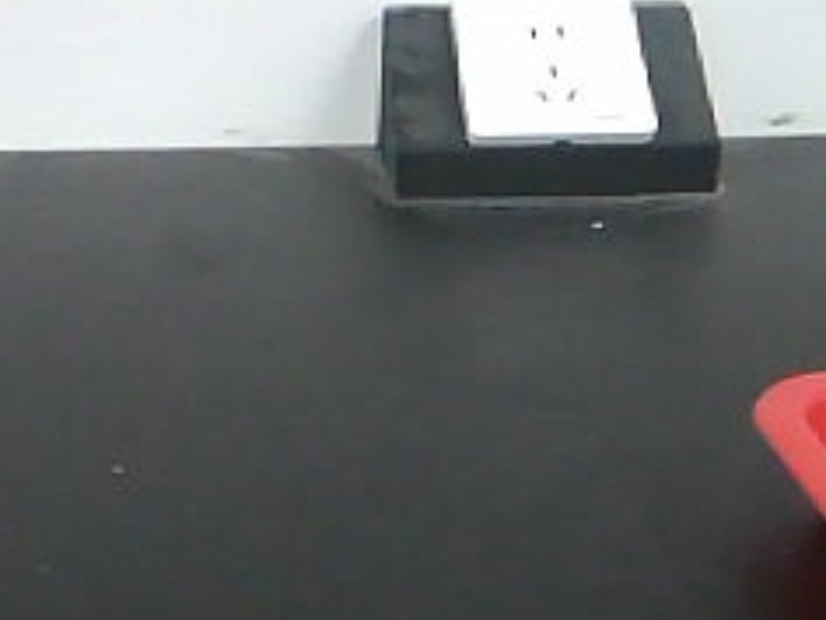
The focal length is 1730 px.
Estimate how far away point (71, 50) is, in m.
0.832
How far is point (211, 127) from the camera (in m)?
0.852
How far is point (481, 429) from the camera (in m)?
0.567
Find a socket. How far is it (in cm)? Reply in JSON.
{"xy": [554, 71], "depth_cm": 79.0}
